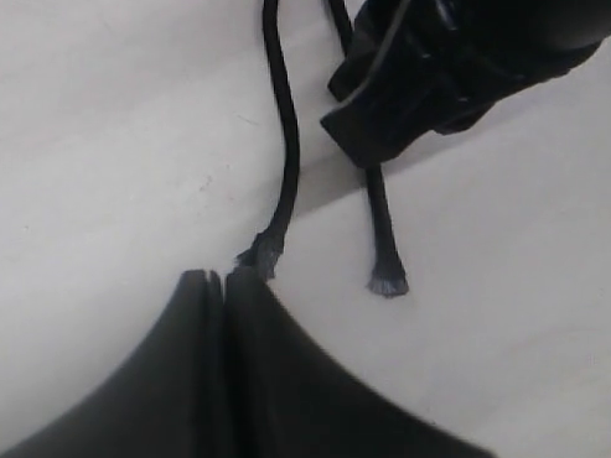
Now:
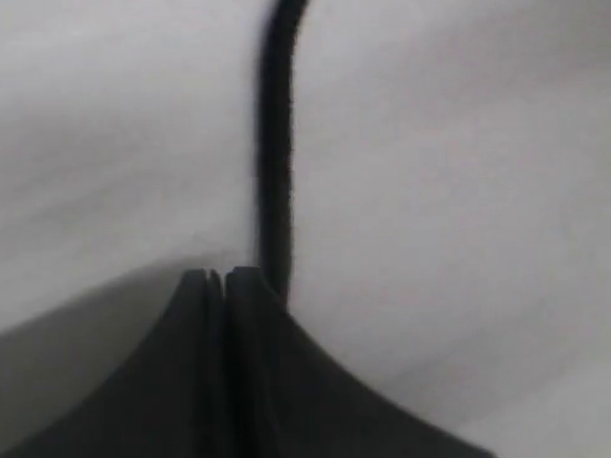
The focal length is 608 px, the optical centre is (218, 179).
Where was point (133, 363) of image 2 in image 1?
on the gripper
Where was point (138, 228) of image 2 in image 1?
[213, 111]
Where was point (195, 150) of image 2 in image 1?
[239, 71]
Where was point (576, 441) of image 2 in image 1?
[487, 225]
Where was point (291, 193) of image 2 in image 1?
[293, 90]
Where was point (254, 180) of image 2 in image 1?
[272, 84]
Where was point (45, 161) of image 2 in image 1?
[165, 80]
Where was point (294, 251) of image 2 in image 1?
[298, 120]
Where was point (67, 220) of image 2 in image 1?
[178, 108]
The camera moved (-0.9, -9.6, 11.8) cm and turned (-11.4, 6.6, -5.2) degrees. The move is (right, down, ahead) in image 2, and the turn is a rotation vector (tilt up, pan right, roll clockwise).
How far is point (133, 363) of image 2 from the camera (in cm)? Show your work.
In image 1: it moves with the camera, so can't triangulate
Depth by eye ≈ 8.2 cm
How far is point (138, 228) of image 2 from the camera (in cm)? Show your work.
In image 1: (213, 111)
Lens distortion: small
With the camera's turn undone = (213, 111) rotated by (11.4, -6.6, 5.2) degrees = (153, -20)
Shift in y = -20 − 228 = -248 px
Pixels from centre = -20 − 179 = -199 px
Depth = (focal length × move down − pixels from centre × move ahead) / shift = (608 × (-9.6) − (-199) × 11.8) / (-248) = (-5836.8 − (-2348.2)) / (-248) = -3488.6 / (-248) = 14.1 cm
